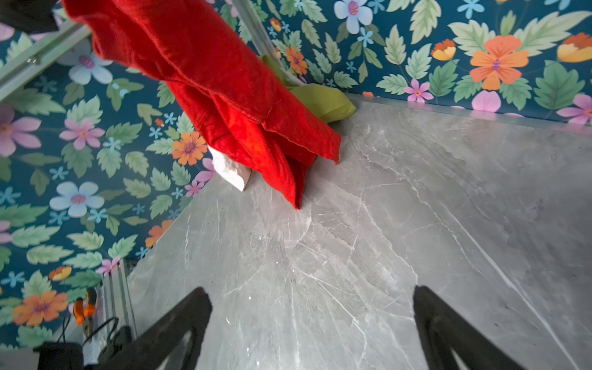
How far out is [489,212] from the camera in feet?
0.960

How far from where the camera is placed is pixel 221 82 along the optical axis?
0.712 ft

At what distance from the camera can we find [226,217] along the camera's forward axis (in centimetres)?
51.4

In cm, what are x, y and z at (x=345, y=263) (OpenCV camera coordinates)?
(5.9, 13.0, 33.8)

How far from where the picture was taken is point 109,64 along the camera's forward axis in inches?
18.58

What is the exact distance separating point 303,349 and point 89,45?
27.32 inches

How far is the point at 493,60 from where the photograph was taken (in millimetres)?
329

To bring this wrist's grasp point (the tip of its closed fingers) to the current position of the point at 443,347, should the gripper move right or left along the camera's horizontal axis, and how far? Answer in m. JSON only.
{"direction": "right", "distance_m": 0.047}

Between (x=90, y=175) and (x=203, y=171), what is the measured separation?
0.859 feet

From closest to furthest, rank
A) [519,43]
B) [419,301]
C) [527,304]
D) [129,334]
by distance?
[419,301] < [527,304] < [519,43] < [129,334]

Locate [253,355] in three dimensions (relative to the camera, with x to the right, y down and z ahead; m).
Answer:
(-0.087, 0.261, 0.324)

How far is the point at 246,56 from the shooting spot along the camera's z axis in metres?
0.229

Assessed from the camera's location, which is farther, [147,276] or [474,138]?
[147,276]

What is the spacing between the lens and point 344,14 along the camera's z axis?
17.12 inches

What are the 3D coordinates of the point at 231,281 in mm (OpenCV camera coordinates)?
(-155, 193, 411)

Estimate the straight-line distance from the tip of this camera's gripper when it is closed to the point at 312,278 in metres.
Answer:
0.276

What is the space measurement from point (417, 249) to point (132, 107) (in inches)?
27.48

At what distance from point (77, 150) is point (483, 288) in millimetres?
807

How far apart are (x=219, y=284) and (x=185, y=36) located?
1.323 feet

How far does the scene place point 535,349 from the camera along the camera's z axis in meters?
0.214

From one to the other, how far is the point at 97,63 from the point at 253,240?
0.506 meters

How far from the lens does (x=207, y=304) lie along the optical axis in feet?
0.321

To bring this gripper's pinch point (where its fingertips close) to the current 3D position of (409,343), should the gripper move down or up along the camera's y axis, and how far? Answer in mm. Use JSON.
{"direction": "down", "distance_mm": 141}

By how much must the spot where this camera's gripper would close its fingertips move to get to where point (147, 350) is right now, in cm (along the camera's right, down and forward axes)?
(-4.8, -0.1, -3.1)

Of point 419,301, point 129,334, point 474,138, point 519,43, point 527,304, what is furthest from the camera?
point 129,334

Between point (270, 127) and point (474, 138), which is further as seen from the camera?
point (474, 138)
